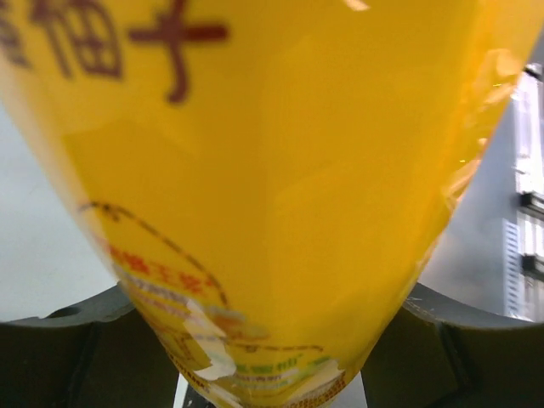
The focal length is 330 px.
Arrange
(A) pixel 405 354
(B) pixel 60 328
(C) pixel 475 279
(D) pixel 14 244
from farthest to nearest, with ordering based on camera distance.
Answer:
(C) pixel 475 279, (D) pixel 14 244, (A) pixel 405 354, (B) pixel 60 328

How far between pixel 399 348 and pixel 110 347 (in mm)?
68

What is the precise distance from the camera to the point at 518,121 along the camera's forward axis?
688 mm

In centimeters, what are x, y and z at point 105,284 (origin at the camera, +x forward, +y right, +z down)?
(34.9, -17.9, 8.2)

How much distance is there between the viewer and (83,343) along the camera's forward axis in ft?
0.20

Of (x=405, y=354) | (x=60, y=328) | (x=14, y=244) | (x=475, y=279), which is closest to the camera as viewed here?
(x=60, y=328)

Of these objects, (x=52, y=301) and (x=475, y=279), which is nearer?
(x=52, y=301)

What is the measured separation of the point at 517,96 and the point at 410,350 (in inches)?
33.11

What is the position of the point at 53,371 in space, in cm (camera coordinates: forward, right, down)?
(5.3, -3.6, 2.7)

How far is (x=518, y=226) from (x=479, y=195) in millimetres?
108

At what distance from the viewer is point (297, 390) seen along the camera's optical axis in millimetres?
91

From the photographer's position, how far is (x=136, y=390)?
0.275ft

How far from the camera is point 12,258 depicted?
32.3cm

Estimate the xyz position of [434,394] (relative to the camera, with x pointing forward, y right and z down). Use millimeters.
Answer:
(70, 34, 40)

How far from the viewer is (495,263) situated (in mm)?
578

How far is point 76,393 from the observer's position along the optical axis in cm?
6.1

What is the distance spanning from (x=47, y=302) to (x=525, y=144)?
85.6 centimetres

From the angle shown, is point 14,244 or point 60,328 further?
point 14,244

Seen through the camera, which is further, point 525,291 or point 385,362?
point 525,291

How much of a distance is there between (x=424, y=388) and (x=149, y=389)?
71 millimetres

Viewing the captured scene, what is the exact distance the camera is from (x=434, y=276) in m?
0.52

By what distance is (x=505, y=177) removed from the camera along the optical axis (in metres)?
0.63

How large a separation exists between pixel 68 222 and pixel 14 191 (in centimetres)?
5.9
